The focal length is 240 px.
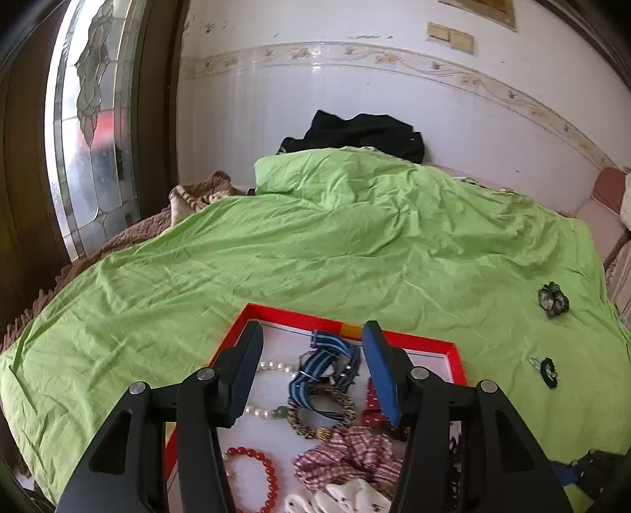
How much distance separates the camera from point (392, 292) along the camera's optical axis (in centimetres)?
38.0

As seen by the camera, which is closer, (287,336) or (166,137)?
(287,336)

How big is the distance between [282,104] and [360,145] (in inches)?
15.78

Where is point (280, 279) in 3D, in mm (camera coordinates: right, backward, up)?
(-50, -370, -23)

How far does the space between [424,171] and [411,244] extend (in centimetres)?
20.2

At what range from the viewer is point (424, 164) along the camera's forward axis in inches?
27.89

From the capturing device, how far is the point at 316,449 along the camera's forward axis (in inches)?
5.69

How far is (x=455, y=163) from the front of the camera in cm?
68.6

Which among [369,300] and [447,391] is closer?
[447,391]

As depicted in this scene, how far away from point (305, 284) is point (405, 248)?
0.255 meters

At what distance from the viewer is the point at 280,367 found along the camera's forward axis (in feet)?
0.758

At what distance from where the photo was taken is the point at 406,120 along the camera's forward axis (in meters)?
0.664

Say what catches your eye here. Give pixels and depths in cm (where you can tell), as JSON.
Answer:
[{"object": "red-rimmed white tray", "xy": [414, 340], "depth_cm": 26.6}, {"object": "red bead bracelet", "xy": [268, 474]}, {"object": "pearl necklace", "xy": [272, 365]}, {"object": "blue striped strap", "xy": [316, 369], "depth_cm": 22.1}, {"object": "green sheet", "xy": [316, 245], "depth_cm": 44.1}, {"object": "gold chain bracelet", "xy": [318, 432]}]

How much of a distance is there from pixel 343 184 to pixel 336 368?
1.390 ft

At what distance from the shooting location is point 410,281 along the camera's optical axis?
410 millimetres

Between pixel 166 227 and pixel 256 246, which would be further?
pixel 166 227

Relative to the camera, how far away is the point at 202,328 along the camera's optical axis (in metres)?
0.259

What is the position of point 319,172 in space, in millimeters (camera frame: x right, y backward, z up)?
(14, -548, 217)
